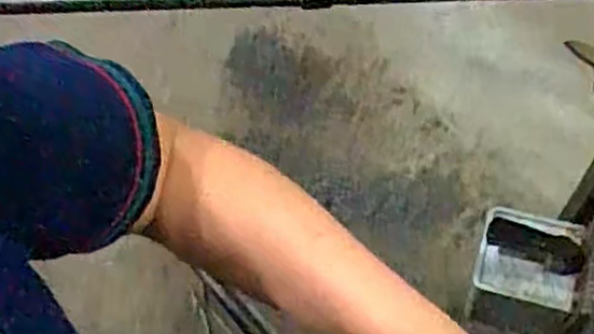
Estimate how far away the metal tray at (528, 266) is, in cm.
71.1
